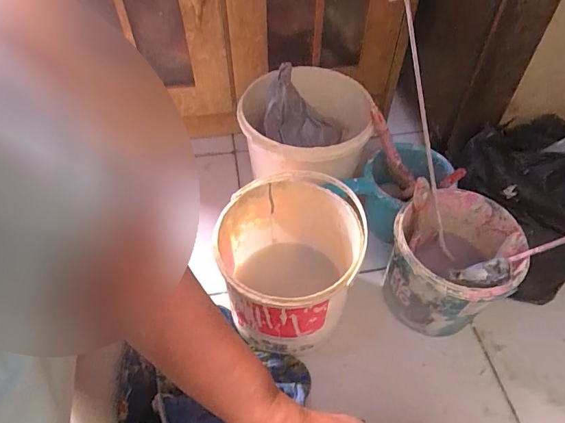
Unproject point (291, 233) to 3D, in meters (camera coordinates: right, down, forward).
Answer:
(0.014, 0.033, 0.608)

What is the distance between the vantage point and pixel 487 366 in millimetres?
552

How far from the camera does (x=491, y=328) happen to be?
0.580 meters

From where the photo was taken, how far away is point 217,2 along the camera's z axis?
594mm

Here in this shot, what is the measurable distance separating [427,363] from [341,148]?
1.069 ft

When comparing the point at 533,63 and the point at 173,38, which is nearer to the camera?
the point at 533,63

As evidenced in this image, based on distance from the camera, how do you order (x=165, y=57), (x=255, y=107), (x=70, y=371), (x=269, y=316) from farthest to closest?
1. (x=165, y=57)
2. (x=255, y=107)
3. (x=269, y=316)
4. (x=70, y=371)

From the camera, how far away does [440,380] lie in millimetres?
546

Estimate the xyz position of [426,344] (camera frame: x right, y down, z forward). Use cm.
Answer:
(20.8, 19.2, 57.2)

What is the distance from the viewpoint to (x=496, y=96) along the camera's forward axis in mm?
626

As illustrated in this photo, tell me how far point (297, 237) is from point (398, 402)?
0.875ft

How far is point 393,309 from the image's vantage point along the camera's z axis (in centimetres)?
58.0

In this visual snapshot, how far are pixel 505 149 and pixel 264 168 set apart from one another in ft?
1.086

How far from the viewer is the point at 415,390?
0.544 metres

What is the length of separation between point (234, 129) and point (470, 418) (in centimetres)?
61.5

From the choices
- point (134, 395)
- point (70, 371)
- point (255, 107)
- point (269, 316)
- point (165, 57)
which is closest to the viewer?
point (70, 371)

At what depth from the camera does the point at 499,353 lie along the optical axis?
56.4cm

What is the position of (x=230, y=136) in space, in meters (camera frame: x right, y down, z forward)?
(-0.104, -0.150, 0.809)

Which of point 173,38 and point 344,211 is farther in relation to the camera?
point 173,38

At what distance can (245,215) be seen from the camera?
539mm

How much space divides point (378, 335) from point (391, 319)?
30 mm

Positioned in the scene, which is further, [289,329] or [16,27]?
[16,27]

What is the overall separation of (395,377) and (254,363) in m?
0.342
